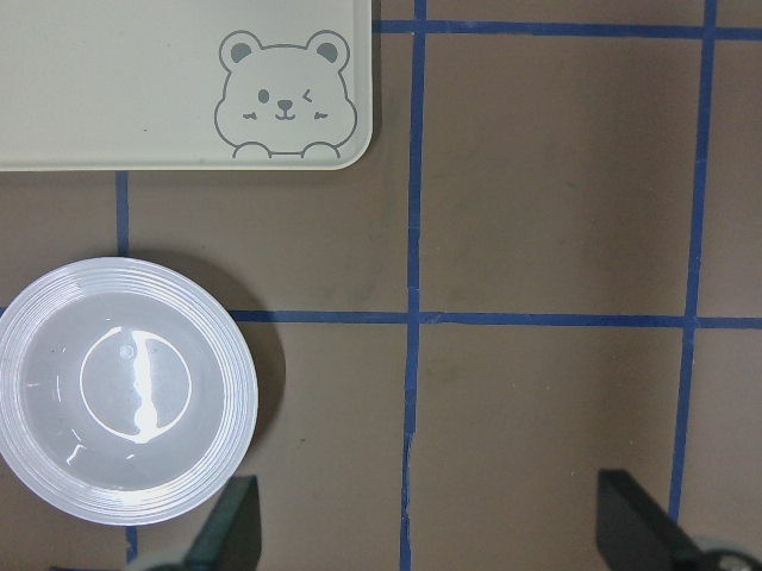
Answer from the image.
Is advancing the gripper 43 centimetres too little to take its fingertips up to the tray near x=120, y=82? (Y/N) N
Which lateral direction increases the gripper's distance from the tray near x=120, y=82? right
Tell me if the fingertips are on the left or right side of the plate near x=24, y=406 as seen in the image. right
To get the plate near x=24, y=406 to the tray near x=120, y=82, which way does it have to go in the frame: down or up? up
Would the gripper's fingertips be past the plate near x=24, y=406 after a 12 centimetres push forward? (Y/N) N
